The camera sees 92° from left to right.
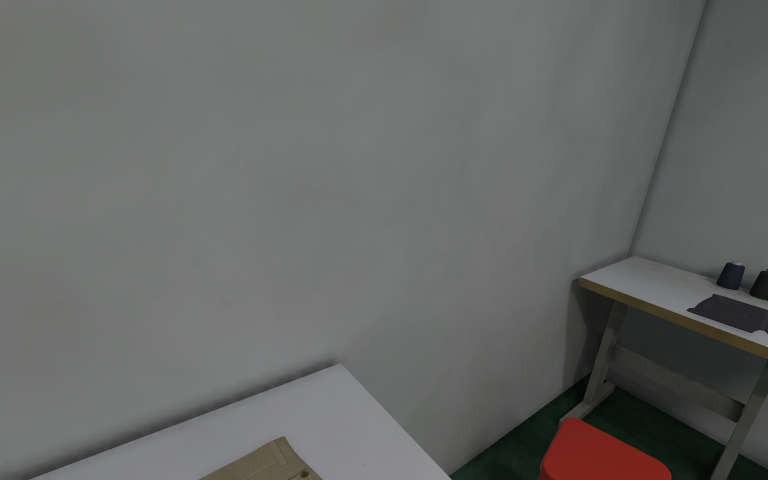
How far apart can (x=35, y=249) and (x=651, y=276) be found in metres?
1.999

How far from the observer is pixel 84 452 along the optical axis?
0.613 m

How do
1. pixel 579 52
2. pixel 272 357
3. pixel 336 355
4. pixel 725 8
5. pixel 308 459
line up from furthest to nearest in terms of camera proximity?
pixel 725 8, pixel 579 52, pixel 336 355, pixel 272 357, pixel 308 459

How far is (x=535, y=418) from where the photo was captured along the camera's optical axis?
1788 millimetres

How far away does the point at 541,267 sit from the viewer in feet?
4.604

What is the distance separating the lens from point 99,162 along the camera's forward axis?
51.2cm

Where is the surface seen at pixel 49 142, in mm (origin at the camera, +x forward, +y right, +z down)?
(476, -429, -125)

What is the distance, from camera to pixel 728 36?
1547mm

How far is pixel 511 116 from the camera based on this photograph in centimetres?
102.6

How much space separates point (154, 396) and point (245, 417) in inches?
6.39

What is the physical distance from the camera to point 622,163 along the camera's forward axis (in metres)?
1.567

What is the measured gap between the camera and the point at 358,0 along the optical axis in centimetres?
66.6

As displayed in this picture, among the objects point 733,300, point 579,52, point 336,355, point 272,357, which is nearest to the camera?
point 272,357

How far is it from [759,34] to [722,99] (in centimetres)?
24.8

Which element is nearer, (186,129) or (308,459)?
(186,129)

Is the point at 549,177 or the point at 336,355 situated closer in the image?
the point at 336,355

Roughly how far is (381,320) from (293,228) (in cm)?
36.7

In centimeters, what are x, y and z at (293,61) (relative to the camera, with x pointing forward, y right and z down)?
(62.9, -15.3, -30.3)

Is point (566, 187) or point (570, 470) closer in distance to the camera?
point (570, 470)

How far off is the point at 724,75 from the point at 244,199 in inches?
79.58

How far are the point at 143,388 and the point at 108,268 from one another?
23.0 centimetres

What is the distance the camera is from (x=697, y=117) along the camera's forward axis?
1.658 meters

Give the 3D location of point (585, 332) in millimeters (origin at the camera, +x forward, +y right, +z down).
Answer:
(1917, 1041, 478)
